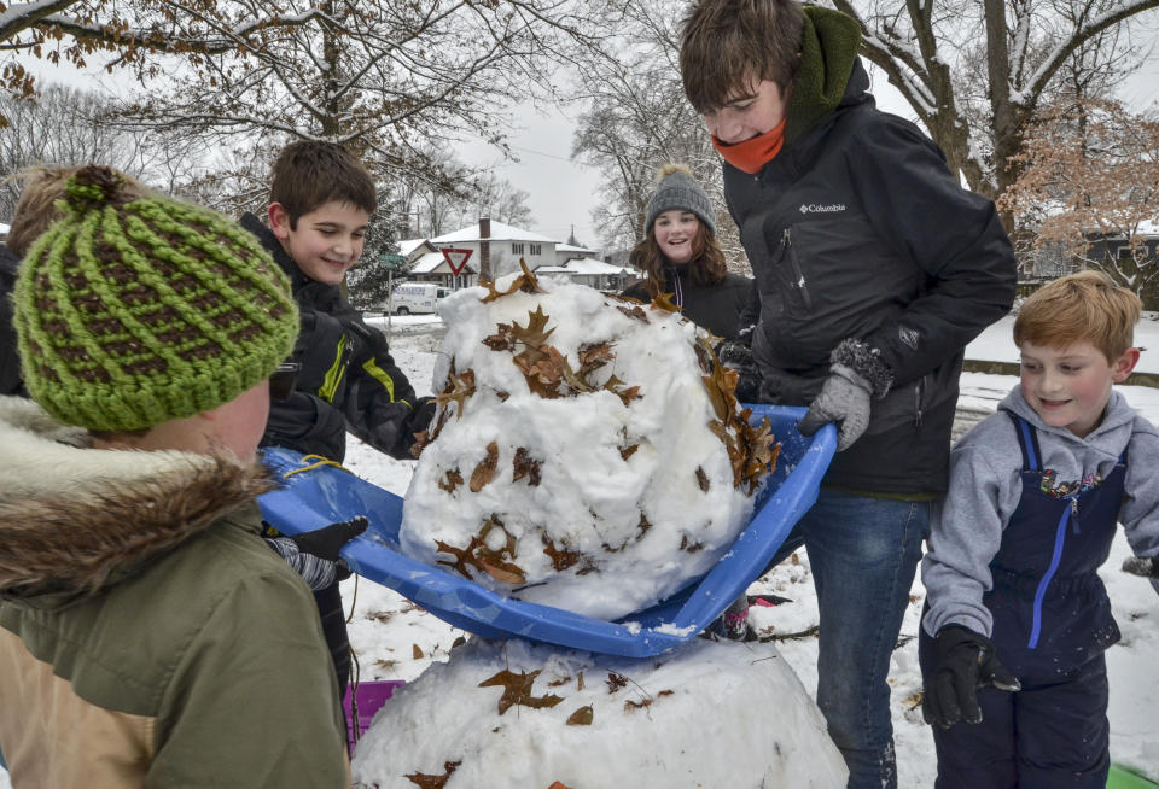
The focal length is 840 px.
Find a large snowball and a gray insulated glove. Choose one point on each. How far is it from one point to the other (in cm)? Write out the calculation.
Large snowball: pixel (578, 450), depth ≈ 137.7 cm
Gray insulated glove: pixel (848, 392), depth ≈ 150.3 cm
Gap across the image ≈ 49.1 cm
Depth gap = 150.3 - 137.7 = 12.6 cm
Distance = sqrt(gap across the image^2 + depth gap^2) = sqrt(49.1^2 + 12.6^2) = 50.7 cm
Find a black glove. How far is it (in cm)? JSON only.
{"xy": [962, 677], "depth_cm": 154.6}
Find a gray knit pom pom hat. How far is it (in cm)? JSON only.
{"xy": [680, 196], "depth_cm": 275.4}
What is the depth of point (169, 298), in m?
0.98
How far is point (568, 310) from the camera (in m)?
1.50
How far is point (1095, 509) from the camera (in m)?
1.68
